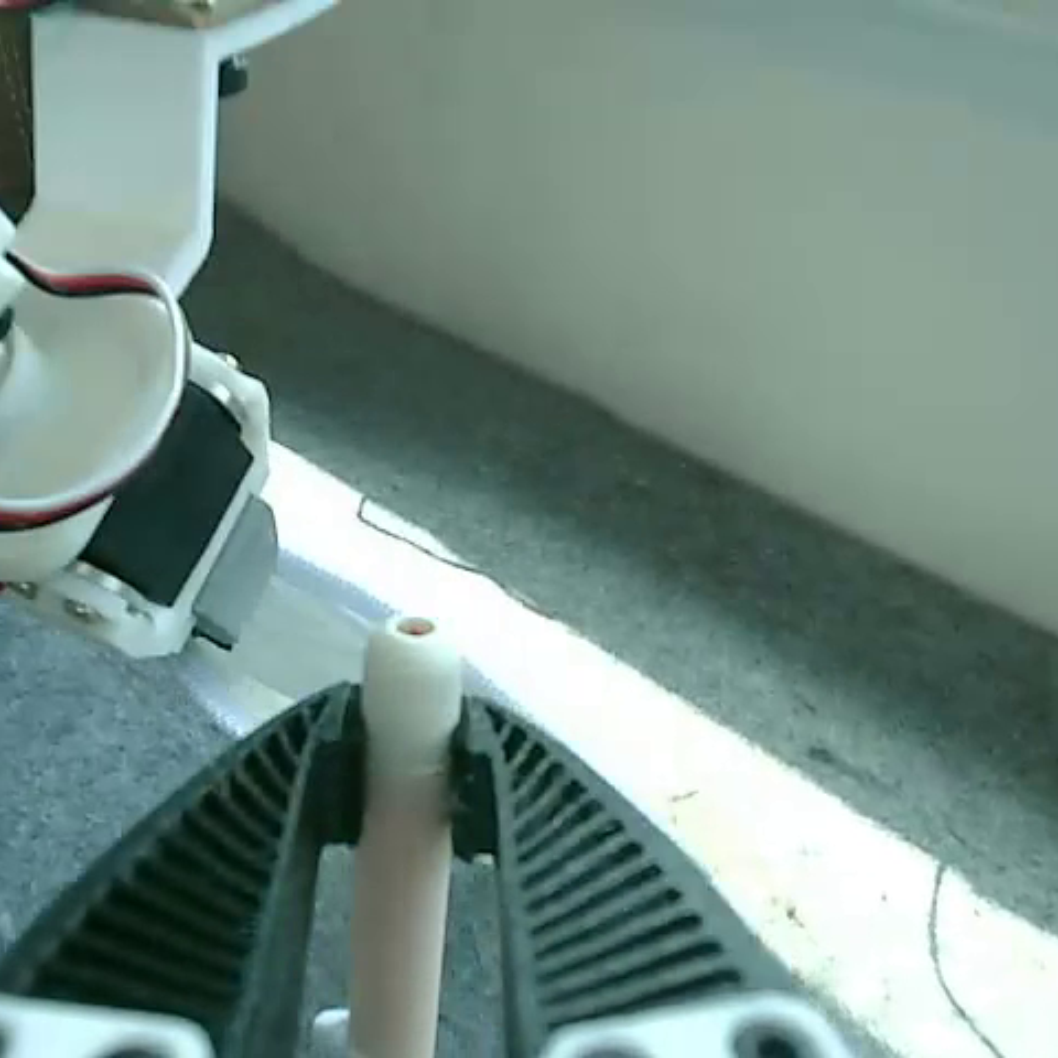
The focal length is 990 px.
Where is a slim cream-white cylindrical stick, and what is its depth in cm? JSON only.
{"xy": [408, 664], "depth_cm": 11.9}
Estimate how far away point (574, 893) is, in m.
0.091
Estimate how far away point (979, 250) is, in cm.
40.3
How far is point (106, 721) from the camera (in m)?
0.415
